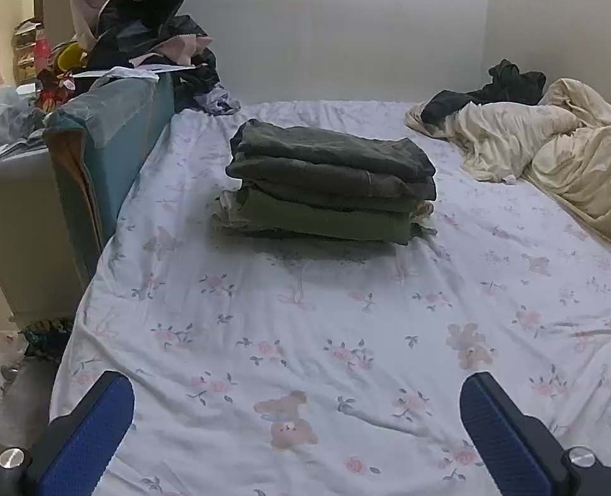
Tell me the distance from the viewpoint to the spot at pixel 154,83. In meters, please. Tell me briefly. I'd estimate 0.830 m.
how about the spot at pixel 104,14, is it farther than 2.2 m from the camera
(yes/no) no
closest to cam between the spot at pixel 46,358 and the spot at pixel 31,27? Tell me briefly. It's the spot at pixel 46,358.
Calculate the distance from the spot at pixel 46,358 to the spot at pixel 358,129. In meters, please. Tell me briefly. roughly 1.118 m
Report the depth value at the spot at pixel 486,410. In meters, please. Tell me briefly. It's roughly 0.091 m from the lens.
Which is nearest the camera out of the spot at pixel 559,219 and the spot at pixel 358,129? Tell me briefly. The spot at pixel 559,219 is nearer the lens.
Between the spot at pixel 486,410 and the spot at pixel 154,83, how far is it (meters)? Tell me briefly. Approximately 0.956 m.
